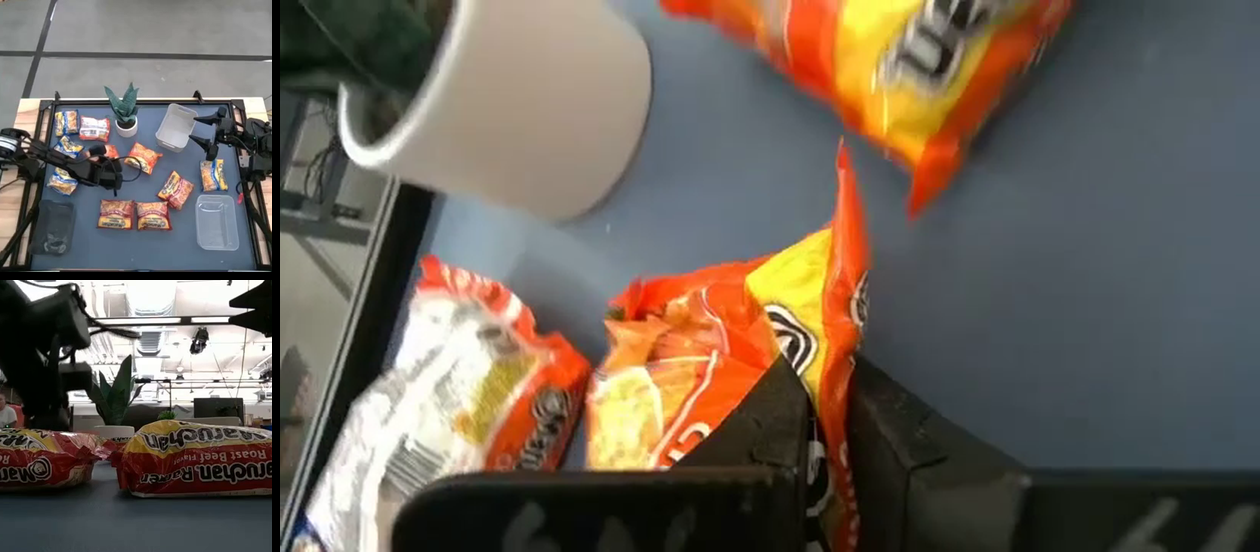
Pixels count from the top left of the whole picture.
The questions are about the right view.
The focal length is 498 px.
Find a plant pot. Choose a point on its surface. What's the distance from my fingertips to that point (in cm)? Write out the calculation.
Where the fingertips would meet: pixel (820, 367), depth ≈ 11.0 cm
Plant pot: pixel (512, 108), depth ≈ 16.3 cm
Ahead = object depth − fingertip depth = 16.3 − 11.0 = 5.3 cm
Right of the fingertips ≈ -9.7 cm
Down from the fingertips ≈ -7.6 cm
Distance = √(ahead² + right² + down²) = √(5.3² + (-9.7)² + (-7.6)²) = 13.4 cm
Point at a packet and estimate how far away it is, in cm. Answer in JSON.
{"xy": [680, 385], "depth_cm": 12.6}
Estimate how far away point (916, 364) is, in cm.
12.3
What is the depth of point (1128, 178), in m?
0.105
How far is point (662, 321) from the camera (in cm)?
14.5
